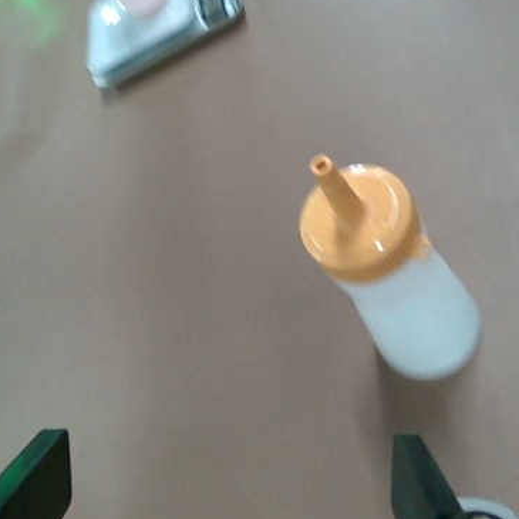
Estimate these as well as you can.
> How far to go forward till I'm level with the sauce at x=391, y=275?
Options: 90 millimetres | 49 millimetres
90 millimetres
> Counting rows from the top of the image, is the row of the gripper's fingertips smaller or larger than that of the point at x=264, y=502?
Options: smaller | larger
smaller
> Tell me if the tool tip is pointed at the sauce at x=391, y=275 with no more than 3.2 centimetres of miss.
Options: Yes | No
No
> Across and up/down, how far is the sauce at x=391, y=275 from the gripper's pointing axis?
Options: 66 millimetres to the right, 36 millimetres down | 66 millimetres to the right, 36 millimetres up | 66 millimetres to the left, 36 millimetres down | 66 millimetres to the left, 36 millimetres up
66 millimetres to the right, 36 millimetres up
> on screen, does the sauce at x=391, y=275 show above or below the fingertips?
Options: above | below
above
